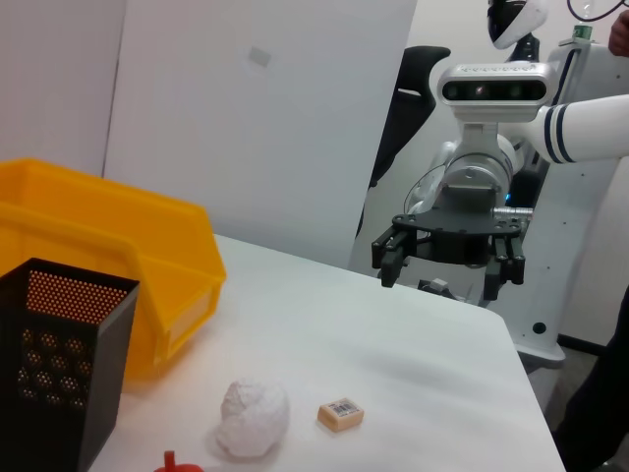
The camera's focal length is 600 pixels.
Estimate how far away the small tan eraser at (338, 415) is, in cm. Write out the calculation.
Actual span ≈ 3.5 cm
Edges: (319, 422), (360, 409)
Span in the image = √((360 - 319)² + (422 - 409)²) = 43 px
Depth = focal length × actual span / span in the image = 600 × 3.5 / 43 = 48.8 cm
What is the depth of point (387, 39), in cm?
82.6
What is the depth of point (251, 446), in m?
0.404
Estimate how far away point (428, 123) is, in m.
2.524
